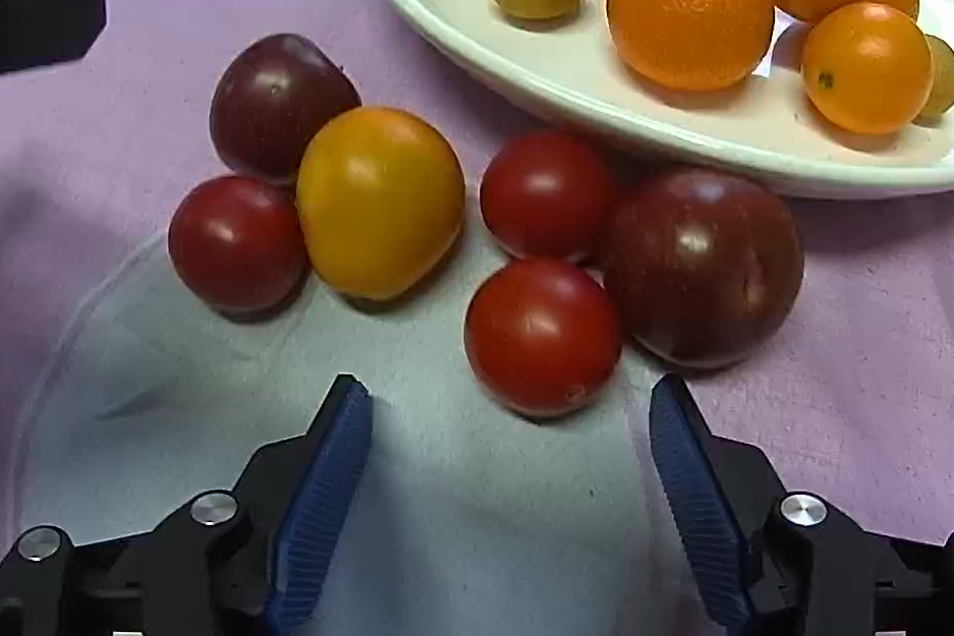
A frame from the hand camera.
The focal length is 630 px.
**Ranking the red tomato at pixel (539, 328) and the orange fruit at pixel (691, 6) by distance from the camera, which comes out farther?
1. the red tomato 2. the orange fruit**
2

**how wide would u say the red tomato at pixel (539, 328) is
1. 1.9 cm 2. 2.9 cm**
2

